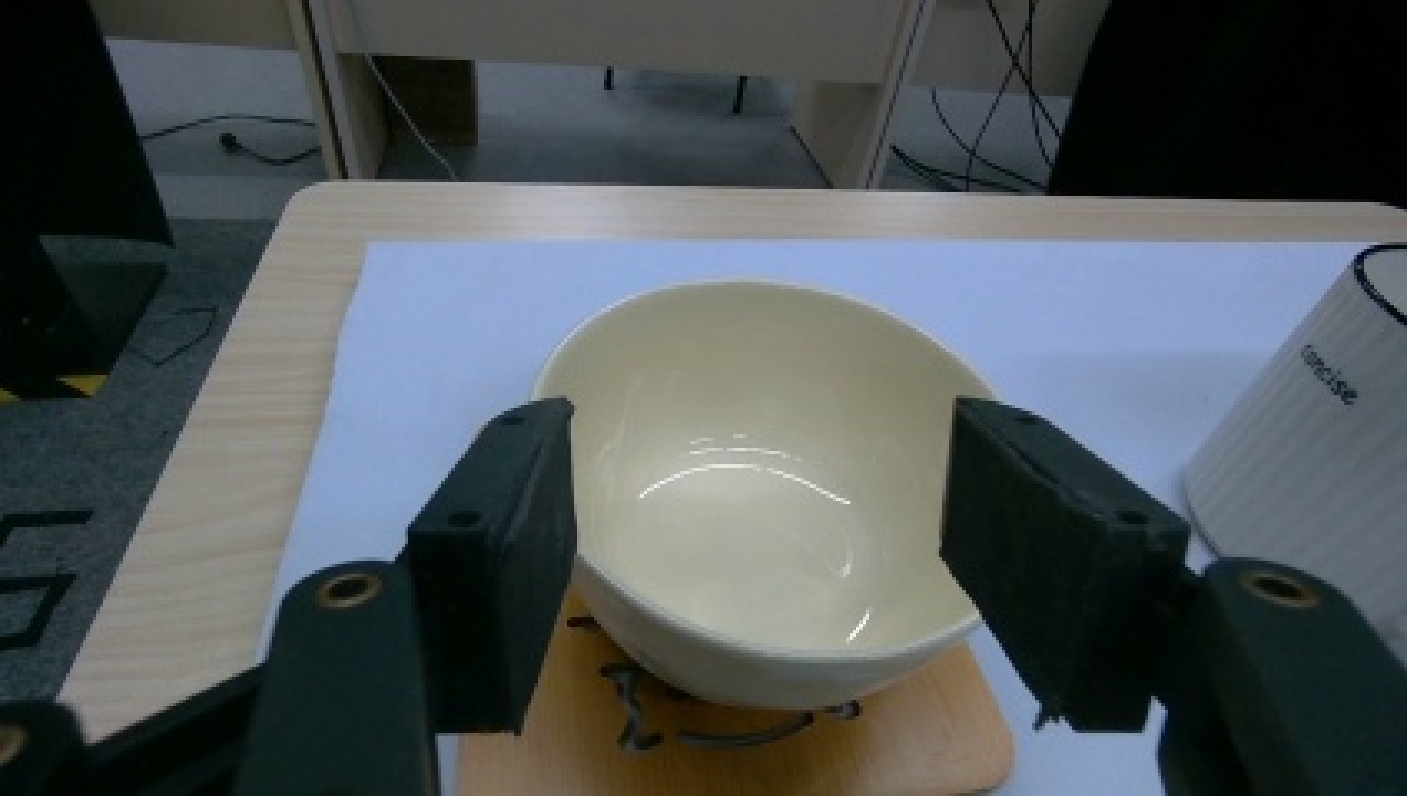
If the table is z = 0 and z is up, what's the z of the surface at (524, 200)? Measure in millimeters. approximately 0 mm
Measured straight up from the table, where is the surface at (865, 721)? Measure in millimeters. approximately 23 mm
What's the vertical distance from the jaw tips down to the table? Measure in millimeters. approximately 125 mm
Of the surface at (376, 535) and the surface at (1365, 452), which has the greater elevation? the surface at (1365, 452)
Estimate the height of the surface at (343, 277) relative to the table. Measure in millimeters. approximately 0 mm
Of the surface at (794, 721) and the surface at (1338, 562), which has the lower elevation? the surface at (794, 721)
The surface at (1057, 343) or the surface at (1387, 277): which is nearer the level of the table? the surface at (1057, 343)
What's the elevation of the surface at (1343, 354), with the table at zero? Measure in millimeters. approximately 100 mm
